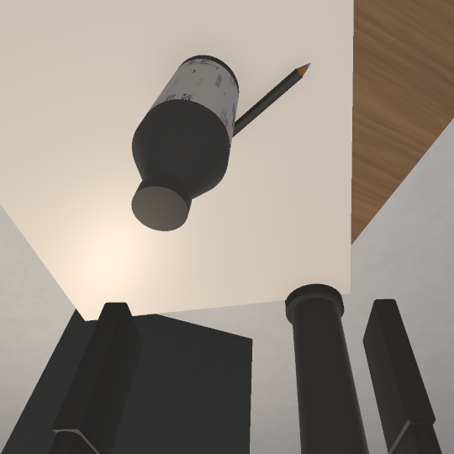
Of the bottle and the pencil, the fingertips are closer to the bottle.
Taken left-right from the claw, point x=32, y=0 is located 0.195 m left.
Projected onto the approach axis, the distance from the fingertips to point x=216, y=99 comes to 0.198 m.
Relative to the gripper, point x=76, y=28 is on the left.
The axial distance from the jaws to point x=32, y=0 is 0.296 m.
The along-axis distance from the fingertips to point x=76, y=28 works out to 0.296 m.
